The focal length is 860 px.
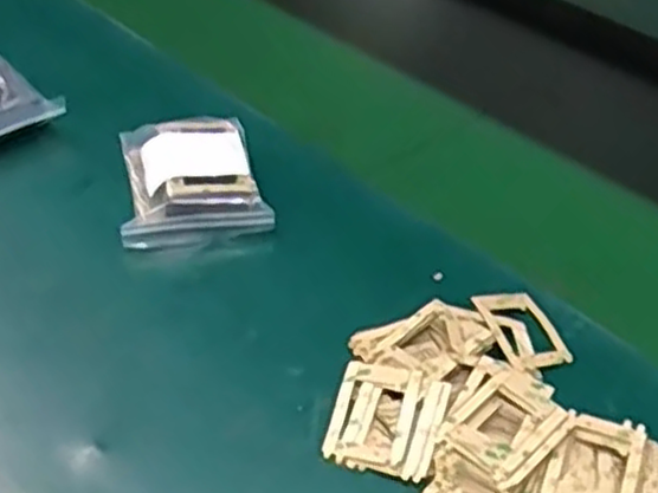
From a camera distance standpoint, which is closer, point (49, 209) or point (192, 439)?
point (192, 439)

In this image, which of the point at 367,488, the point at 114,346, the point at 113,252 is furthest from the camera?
the point at 113,252

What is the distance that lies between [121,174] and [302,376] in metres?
0.199

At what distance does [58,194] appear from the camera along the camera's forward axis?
0.551 m

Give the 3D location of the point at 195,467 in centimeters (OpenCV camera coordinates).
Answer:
(-6.4, 10.6, 41.2)

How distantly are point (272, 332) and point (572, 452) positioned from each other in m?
0.166

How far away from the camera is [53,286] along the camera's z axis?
50.3 centimetres

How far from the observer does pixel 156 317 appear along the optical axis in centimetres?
47.6

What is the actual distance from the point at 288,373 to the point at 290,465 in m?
0.054

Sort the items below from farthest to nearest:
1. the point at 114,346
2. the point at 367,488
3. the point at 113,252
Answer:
the point at 113,252 > the point at 114,346 > the point at 367,488

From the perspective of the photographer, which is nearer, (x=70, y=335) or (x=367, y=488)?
(x=367, y=488)

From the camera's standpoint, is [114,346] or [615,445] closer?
[615,445]

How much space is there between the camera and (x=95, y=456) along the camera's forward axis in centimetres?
41.3

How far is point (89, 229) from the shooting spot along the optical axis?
52.4 cm

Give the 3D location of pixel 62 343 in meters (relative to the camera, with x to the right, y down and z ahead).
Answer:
(-0.146, 0.053, 0.469)

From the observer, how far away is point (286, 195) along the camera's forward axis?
536 millimetres

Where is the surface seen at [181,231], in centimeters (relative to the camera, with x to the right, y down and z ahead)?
(-8.8, -0.9, 51.3)

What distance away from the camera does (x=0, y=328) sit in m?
0.477

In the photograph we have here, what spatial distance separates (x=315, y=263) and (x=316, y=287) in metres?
0.018

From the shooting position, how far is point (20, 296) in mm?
495

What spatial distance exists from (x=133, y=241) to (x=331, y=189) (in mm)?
131

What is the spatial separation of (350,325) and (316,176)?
12.5 centimetres

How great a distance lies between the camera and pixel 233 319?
0.478m
